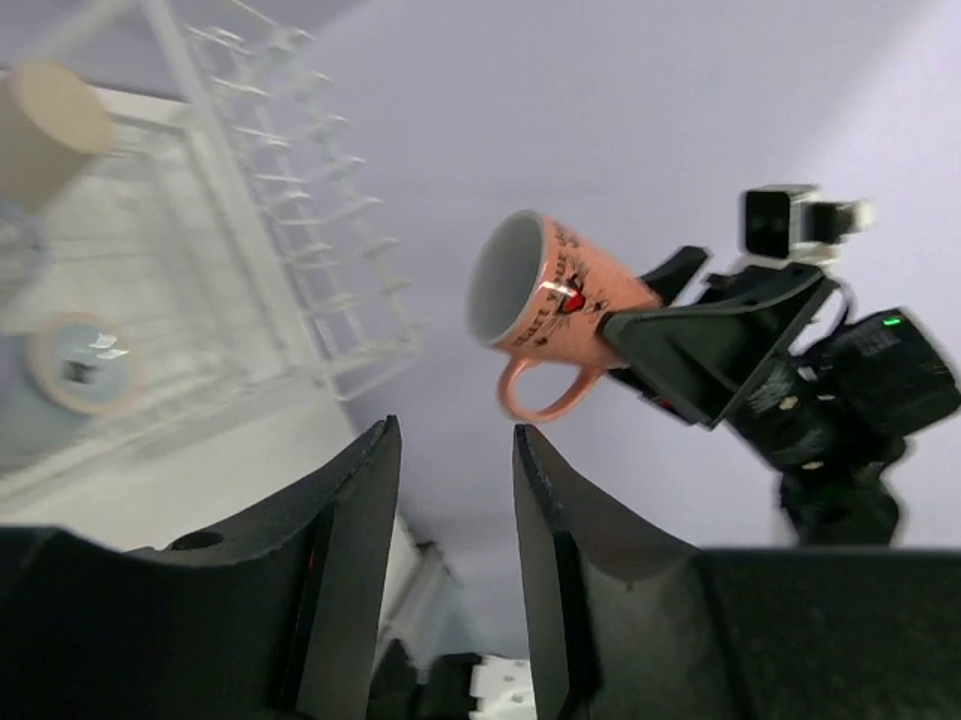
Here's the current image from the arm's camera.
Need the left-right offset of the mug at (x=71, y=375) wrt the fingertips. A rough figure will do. 0.24 meters to the left
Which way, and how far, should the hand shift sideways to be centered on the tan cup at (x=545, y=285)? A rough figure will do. 0.03 meters to the right
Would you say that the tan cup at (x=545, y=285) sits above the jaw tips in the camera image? yes
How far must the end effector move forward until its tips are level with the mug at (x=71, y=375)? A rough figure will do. approx. 0.13 meters
